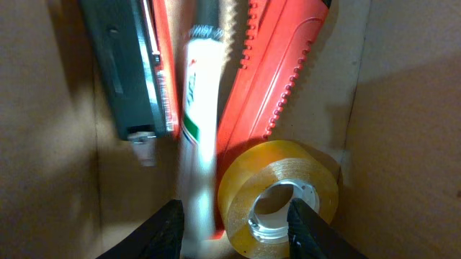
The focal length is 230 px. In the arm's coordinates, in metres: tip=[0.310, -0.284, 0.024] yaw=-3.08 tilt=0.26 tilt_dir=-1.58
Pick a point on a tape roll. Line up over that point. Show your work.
Tape roll: pixel (276, 172)
Spot straight below the gripper: (229, 205)
Error right in the picture ≈ 0.020 m
Error up in the picture ≈ 0.015 m
Picture right, in the arm's axes = (cos(yaw), sin(yaw)) = (cos(-3.08), sin(-3.08)) = (-0.998, -0.062)
Picture up, in the arm's axes = (-sin(yaw), cos(yaw)) = (0.062, -0.998)
Move = error right × picture right + error up × picture up = 0.020 × (-0.998, -0.062) + 0.015 × (0.062, -0.998) = (-0.019, -0.016) m
Target = tip + move = (0.310, -0.284) + (-0.019, -0.016) = (0.291, -0.300) m
Length of the move = √((-0.019)² + (-0.016)²) = 0.025 m
Lined up before moving (within 0.02 m)? 0.025 ≥ 0.02, so no
